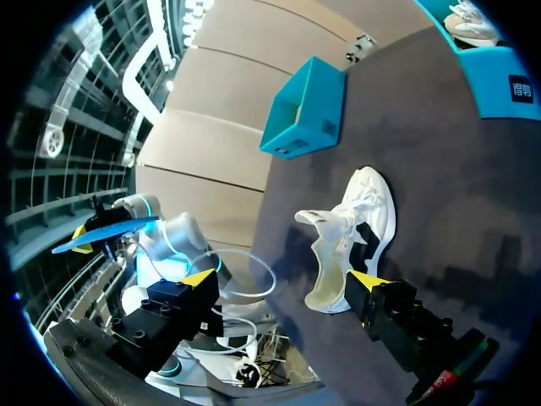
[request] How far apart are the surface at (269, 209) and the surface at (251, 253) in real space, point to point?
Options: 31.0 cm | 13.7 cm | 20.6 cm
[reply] 31.0 cm
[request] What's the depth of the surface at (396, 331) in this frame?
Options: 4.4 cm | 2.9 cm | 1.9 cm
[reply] 4.4 cm
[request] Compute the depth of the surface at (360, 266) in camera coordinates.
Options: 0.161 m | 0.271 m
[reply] 0.271 m
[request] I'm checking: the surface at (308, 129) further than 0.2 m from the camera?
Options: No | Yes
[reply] Yes
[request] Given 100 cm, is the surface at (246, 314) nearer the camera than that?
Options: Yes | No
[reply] No
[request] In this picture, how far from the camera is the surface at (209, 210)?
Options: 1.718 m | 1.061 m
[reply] 1.718 m
